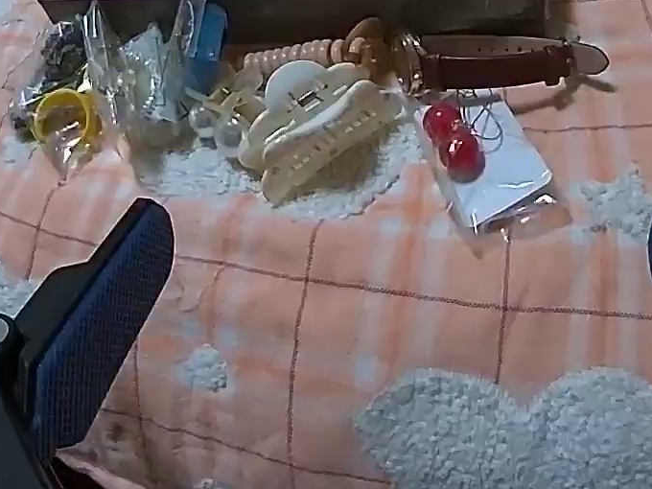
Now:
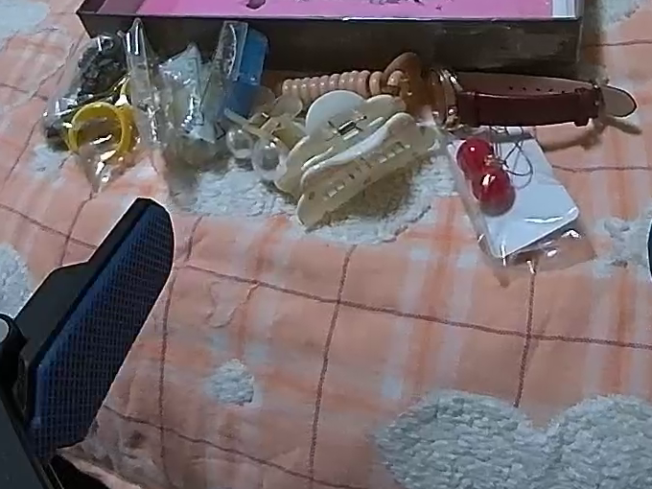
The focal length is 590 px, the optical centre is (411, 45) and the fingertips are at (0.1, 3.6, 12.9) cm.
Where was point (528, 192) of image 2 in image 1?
[498, 157]
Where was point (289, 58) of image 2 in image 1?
[250, 31]
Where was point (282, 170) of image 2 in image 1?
[244, 145]
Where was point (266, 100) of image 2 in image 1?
[226, 75]
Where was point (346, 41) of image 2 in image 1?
[308, 11]
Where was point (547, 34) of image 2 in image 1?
out of view
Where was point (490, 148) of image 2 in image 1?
[457, 112]
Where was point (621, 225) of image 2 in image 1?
[599, 188]
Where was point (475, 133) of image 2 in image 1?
[441, 98]
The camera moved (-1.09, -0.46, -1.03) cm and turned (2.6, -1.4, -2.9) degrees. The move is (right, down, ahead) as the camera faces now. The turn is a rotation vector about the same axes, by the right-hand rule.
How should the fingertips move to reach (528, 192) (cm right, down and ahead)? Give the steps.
In image 1: (498, 157)
Lens distortion: too large to triangulate
Depth ≈ 24.4 cm
Right of the camera ≈ 5.0 cm
Down from the camera ≈ 6.3 cm
Offset = (right, down, depth) - fingertips = (5.0, 6.3, 24.4) - (0.1, 3.6, 12.9) = (4.9, 2.7, 11.5) cm
Between the fingers? no
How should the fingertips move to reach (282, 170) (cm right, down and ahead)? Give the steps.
In image 1: (244, 145)
Lens distortion: too large to triangulate
Depth ≈ 26.5 cm
Right of the camera ≈ -6.0 cm
Down from the camera ≈ 5.8 cm
Offset = (right, down, depth) - fingertips = (-6.0, 5.8, 26.5) - (0.1, 3.6, 12.9) = (-6.1, 2.2, 13.6) cm
Between the fingers? no
